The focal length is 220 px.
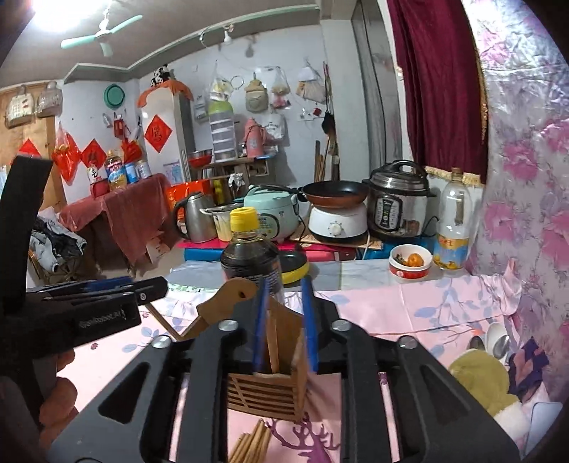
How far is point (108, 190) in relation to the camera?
1.273m

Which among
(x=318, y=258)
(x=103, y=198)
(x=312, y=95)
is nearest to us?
(x=318, y=258)

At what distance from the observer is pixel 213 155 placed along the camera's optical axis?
2016 mm

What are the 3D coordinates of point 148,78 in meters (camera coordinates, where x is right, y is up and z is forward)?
(-1.856, 2.034, 2.027)

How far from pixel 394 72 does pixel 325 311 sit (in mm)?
2429

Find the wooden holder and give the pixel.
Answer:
(270, 360)

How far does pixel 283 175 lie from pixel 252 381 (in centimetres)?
228.1

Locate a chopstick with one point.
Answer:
(272, 342)

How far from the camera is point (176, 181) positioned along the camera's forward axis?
7.128ft

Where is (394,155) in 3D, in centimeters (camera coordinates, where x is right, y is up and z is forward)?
(106.7, 70.0, 185.9)

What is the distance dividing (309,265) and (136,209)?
1.576m

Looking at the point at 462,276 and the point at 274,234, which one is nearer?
the point at 462,276

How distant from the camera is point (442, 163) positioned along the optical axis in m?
0.634

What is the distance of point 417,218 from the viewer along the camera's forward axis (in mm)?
694

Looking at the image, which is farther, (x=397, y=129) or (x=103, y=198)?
(x=397, y=129)

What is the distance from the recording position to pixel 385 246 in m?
0.742

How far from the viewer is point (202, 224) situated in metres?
0.942

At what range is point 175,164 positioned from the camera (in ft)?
6.911

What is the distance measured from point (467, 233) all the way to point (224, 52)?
8.980ft

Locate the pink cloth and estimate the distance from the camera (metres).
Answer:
(409,306), 0.392 metres
